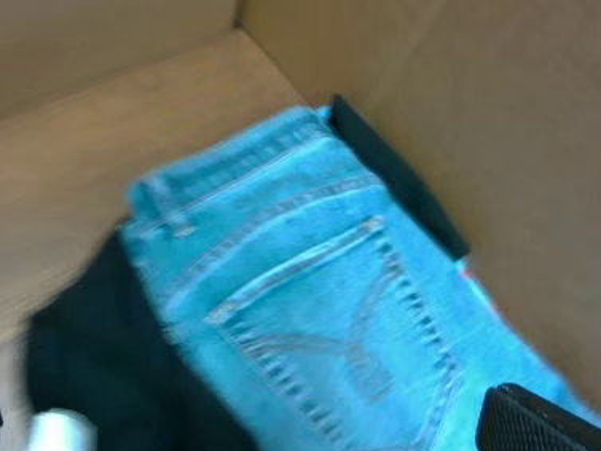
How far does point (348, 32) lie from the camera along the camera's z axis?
15.31 inches

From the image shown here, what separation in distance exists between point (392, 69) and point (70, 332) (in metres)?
0.279

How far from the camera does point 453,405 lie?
0.334 meters

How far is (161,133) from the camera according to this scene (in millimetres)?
412

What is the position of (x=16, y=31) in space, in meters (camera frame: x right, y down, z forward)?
(-0.193, -0.133, 0.329)

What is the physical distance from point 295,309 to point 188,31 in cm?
27.0

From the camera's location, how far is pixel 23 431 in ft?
0.938

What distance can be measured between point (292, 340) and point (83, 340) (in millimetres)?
131

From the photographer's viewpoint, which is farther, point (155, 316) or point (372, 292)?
point (372, 292)

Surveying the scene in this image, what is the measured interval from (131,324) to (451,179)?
0.240m

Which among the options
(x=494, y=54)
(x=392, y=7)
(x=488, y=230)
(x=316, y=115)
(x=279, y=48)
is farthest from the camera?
(x=279, y=48)

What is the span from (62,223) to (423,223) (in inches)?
10.23

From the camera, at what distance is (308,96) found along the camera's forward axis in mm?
460

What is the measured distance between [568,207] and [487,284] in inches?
3.78

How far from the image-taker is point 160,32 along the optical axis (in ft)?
1.398

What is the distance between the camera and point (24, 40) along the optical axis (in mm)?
341

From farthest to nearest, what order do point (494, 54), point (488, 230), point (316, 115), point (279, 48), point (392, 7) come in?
point (279, 48), point (316, 115), point (488, 230), point (392, 7), point (494, 54)

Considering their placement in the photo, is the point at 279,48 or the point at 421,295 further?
the point at 279,48

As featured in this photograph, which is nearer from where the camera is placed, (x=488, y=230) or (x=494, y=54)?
(x=494, y=54)

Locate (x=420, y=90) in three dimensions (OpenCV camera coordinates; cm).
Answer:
(8.0, -9.2, 36.3)

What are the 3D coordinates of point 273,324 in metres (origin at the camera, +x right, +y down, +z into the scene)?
(-0.018, 0.063, 0.333)

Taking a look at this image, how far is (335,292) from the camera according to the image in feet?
1.151

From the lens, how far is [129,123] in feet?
1.337
